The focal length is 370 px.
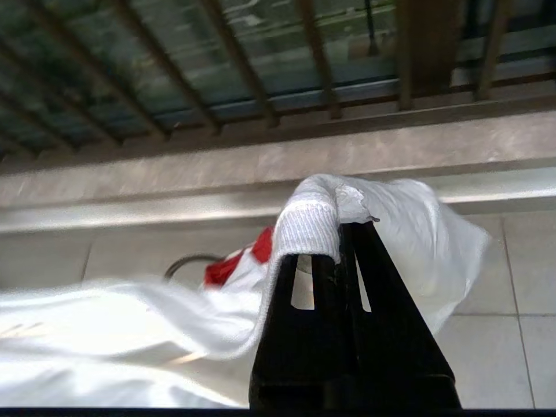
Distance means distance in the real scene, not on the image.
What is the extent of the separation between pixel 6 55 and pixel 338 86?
57.6 cm

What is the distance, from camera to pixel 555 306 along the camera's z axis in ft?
2.459

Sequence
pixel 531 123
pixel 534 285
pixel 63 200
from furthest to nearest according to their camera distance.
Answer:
pixel 63 200 > pixel 534 285 > pixel 531 123

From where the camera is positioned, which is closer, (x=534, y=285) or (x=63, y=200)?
(x=534, y=285)

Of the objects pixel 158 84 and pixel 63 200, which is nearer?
pixel 158 84

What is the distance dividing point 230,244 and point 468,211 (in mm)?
623

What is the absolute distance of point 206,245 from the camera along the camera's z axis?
109.4 centimetres

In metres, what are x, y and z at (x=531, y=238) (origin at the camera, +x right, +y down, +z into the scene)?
(0.570, 0.067, 0.813)

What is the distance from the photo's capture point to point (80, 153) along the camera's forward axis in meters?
0.918

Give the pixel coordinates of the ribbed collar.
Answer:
[302,223]

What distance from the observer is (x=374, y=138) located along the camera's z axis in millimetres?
728

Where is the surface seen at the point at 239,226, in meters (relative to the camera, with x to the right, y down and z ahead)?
(-0.107, 0.052, 1.080)

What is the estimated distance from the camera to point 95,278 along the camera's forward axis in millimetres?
1190

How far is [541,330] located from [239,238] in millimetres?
744

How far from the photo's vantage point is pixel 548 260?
2.575 feet

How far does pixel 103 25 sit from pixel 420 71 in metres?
0.519

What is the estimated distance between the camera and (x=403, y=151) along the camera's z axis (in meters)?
0.698

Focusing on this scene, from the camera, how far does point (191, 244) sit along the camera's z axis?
111.3cm
